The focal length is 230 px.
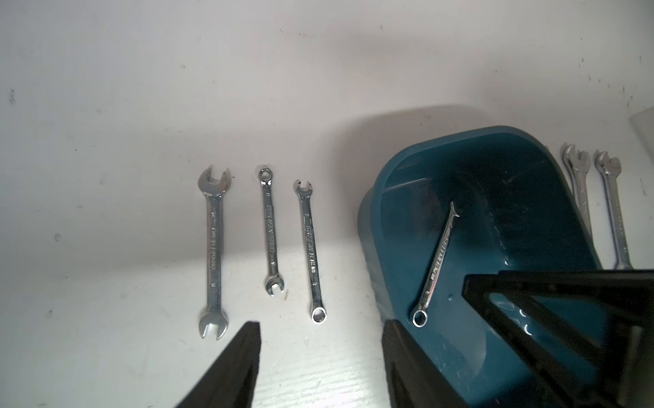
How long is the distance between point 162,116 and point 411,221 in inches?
9.26

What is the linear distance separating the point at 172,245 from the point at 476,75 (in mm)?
350

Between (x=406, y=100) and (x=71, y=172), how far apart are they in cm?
29.7

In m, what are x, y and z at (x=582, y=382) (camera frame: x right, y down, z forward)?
(0.098, 0.065, 0.087)

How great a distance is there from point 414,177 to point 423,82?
107 millimetres

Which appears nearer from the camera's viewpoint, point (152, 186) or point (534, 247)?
point (152, 186)

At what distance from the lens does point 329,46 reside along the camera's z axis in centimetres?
23.5

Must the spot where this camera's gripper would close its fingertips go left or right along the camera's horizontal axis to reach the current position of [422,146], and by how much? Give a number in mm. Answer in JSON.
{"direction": "right", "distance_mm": 67}

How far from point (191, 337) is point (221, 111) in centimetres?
17.2

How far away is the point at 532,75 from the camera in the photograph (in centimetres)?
28.2

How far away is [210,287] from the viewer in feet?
0.58

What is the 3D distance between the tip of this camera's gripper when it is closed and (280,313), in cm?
10.0

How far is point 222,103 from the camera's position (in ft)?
0.67

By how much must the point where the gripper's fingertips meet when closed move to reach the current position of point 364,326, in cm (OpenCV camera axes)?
(3.4, 5.0, 9.8)

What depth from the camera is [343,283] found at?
0.20 m

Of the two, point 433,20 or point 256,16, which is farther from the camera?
point 433,20

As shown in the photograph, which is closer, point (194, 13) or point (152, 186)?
point (152, 186)

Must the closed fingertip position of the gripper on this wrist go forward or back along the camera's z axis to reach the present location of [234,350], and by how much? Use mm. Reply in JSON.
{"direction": "back", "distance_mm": 20}

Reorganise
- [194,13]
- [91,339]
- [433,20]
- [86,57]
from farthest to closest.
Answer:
[433,20] → [194,13] → [86,57] → [91,339]

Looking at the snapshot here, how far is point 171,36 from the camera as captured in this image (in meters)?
0.21

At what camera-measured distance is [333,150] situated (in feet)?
0.71

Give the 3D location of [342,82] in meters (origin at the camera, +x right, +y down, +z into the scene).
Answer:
(0.018, -0.111, 0.230)

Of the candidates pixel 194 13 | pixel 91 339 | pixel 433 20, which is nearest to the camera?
pixel 91 339

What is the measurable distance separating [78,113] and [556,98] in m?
0.50

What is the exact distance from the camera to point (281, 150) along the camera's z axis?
0.21 metres

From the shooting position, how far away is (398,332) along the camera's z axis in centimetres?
8.3

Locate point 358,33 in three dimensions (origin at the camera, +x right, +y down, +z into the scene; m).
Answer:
(0.037, -0.167, 0.245)
